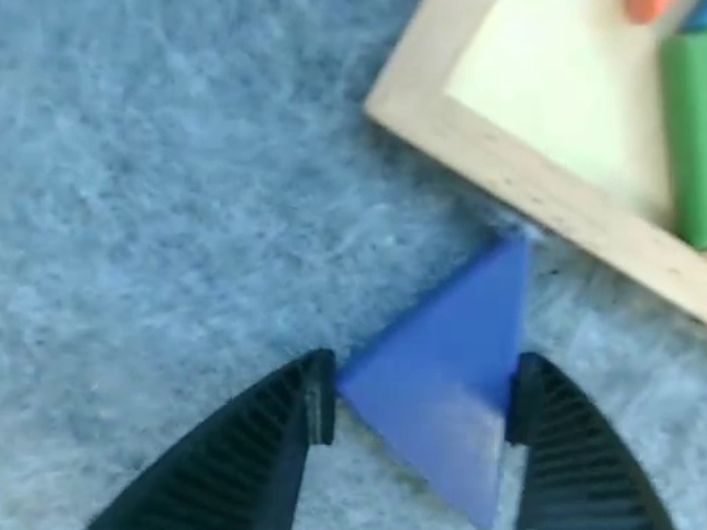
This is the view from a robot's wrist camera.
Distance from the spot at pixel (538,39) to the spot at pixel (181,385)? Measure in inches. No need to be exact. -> around 4 in
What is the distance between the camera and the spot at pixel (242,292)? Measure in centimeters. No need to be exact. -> around 11 cm
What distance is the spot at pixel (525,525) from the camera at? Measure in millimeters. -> around 79 mm
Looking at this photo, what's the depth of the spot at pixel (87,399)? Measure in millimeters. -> around 125 mm
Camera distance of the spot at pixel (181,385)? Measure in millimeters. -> around 122 mm
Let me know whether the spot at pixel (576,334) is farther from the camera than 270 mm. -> no
